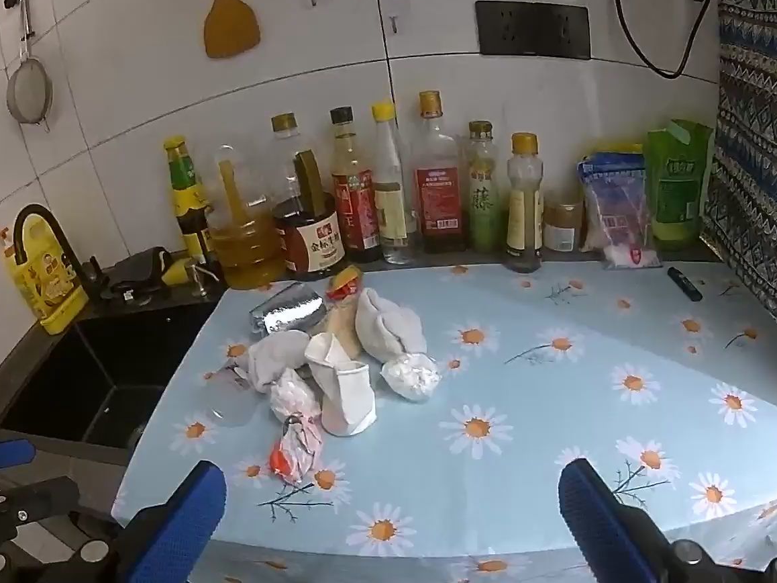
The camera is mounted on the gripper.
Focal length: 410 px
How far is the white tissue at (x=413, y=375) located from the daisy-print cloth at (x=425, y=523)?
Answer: 0.144 m
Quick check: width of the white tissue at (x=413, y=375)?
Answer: 0.052 m
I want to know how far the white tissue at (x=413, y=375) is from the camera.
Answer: 0.399 m
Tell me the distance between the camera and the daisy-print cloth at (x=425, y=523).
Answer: 0.317 m
